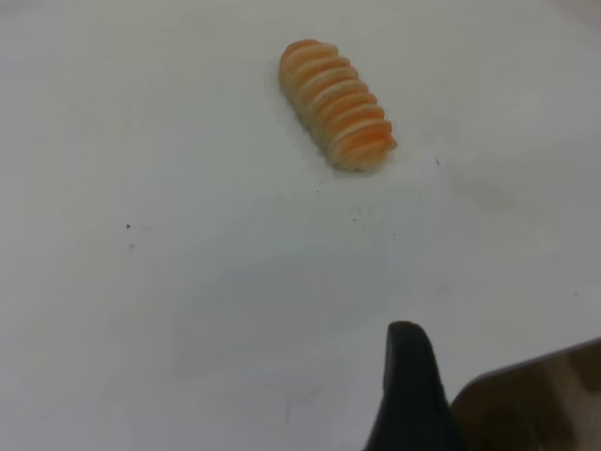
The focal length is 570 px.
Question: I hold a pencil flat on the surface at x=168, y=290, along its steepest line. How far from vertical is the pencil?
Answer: 90 deg

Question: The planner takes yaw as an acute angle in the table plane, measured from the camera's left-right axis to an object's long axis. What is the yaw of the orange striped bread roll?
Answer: 64 deg

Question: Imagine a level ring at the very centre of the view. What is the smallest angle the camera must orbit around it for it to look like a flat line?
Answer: 61 deg

